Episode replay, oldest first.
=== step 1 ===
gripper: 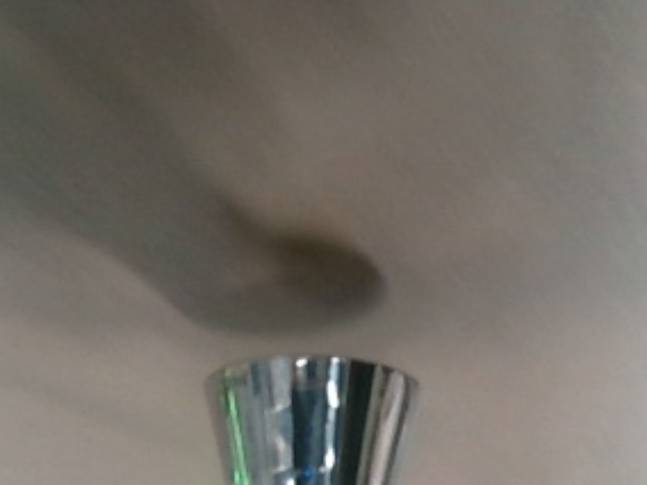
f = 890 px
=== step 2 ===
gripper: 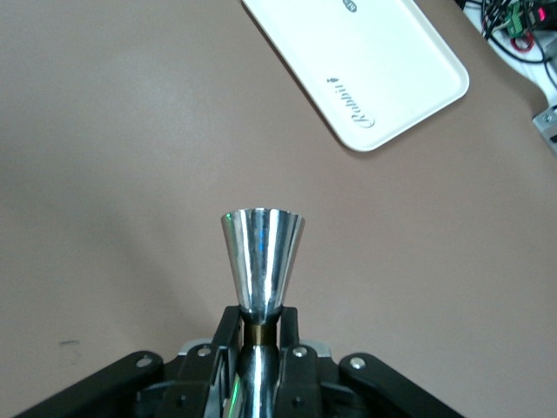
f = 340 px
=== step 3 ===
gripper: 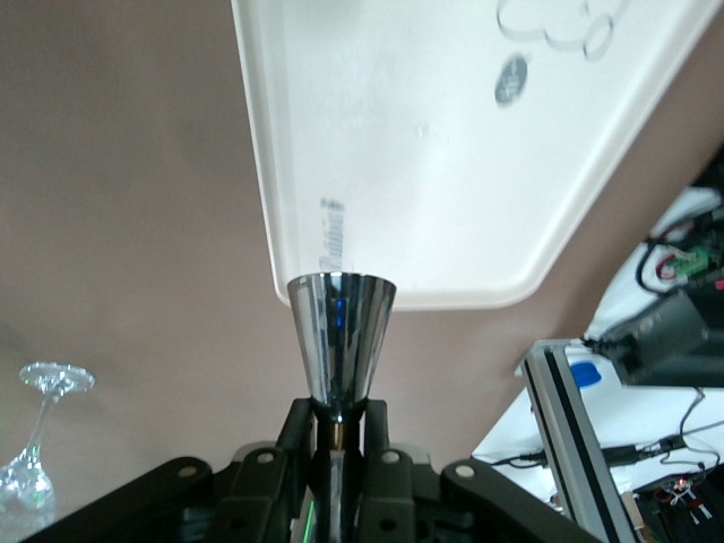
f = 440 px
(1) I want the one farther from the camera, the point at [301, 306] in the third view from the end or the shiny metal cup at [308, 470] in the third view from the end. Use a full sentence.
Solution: The point at [301, 306] in the third view from the end is the more distant one.
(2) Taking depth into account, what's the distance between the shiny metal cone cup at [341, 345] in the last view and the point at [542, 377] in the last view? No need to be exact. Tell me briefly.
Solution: About 0.39 m.
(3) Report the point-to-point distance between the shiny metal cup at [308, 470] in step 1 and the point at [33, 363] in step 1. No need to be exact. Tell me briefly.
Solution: That's roughly 0.08 m.
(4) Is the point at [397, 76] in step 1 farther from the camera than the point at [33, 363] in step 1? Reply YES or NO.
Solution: NO
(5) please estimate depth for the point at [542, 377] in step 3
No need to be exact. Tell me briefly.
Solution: Roughly 0.47 m.
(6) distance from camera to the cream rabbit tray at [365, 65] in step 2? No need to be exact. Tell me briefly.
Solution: 0.46 m or so.
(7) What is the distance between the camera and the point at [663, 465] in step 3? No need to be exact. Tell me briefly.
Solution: Depth: 0.97 m.
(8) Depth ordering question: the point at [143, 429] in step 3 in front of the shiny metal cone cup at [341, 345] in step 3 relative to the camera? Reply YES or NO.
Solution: NO
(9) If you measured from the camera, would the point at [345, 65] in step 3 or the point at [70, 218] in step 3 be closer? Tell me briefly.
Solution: The point at [345, 65] in step 3, I think.
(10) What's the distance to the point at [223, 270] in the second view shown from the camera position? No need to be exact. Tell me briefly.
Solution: Close to 0.38 m.
